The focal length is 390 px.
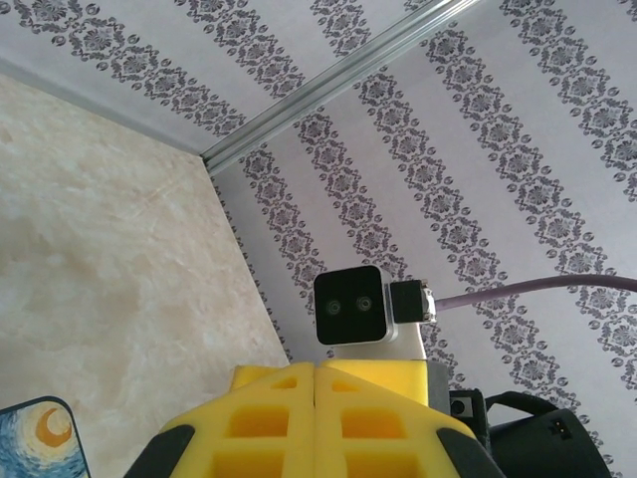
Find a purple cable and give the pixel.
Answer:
(536, 287)

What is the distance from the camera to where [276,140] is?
777mm

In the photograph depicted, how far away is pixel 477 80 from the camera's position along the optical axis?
0.657m

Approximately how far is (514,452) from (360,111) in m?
0.625

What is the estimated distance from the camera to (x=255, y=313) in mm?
631

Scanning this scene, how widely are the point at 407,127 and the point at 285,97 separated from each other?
0.774ft

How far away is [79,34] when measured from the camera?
1.465ft

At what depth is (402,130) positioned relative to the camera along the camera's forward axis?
69.5 centimetres

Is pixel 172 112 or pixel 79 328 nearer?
pixel 79 328

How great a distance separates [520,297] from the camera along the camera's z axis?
2.024 feet

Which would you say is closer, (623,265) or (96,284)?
(96,284)

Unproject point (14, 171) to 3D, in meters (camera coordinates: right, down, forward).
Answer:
(-0.274, -0.065, 0.357)

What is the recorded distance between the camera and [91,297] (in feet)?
1.201

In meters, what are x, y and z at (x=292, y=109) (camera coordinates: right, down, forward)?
(-0.038, -0.255, 0.748)

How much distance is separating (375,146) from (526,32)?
301mm

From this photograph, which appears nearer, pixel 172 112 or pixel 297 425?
pixel 297 425

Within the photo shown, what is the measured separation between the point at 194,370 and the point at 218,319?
100 millimetres

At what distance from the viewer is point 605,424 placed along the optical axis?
570mm
